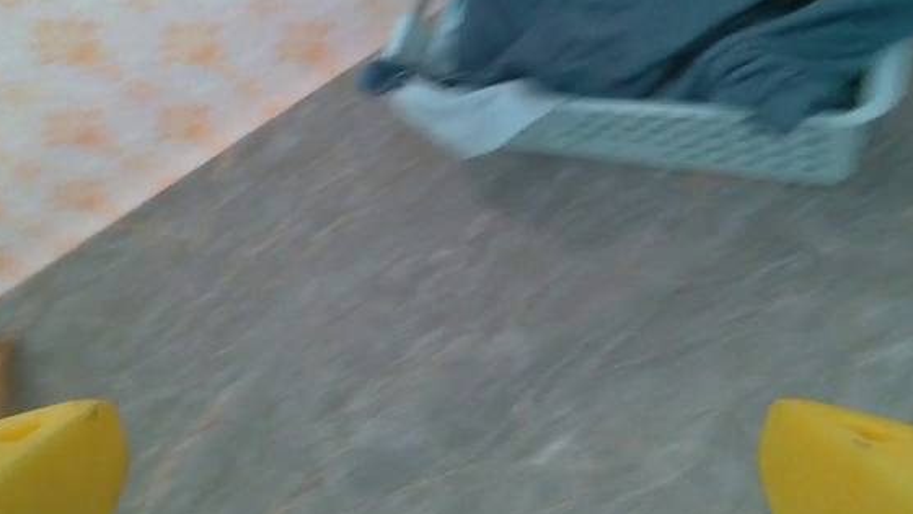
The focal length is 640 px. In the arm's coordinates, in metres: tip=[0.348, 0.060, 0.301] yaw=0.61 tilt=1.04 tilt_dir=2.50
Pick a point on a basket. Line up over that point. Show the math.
Basket: pixel (677, 131)
Going straight down, the gripper lands at: (714, 509)
Offset right in the picture ≈ 0.024 m, after correcting for the viewing angle (in raw pixels, the point is left of the landing spot)
Offset up in the picture ≈ 0.182 m
Picture right, in the arm's axes = (cos(yaw), sin(yaw)) = (cos(0.61), sin(0.61)) = (0.820, 0.573)
Picture up, in the arm's axes = (-sin(yaw), cos(yaw)) = (-0.573, 0.820)
Move = offset right × picture right + offset up × picture up = 0.024 × (0.820, 0.573) + 0.182 × (-0.573, 0.820) = (-0.085, 0.163) m
Target = tip + move = (0.348, 0.060) + (-0.085, 0.163) = (0.263, 0.223) m
Length of the move = √((-0.085)² + 0.163²) = 0.184 m
Lined up before the move (within 0.02 m)? 0.184 ≥ 0.02, so no
